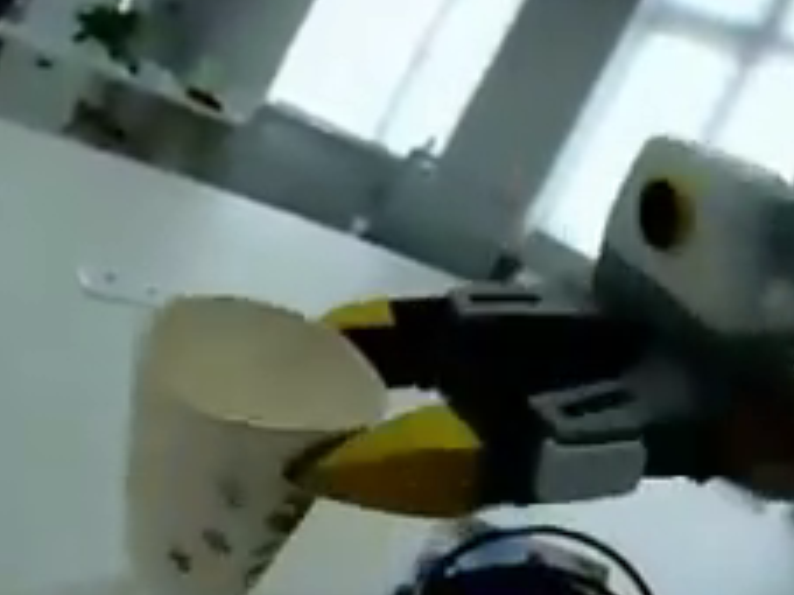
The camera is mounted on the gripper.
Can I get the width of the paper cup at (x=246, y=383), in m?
0.058 metres.
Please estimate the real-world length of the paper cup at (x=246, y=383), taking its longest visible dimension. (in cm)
9.2 centimetres.
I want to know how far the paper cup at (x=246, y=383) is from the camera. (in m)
0.213 metres.
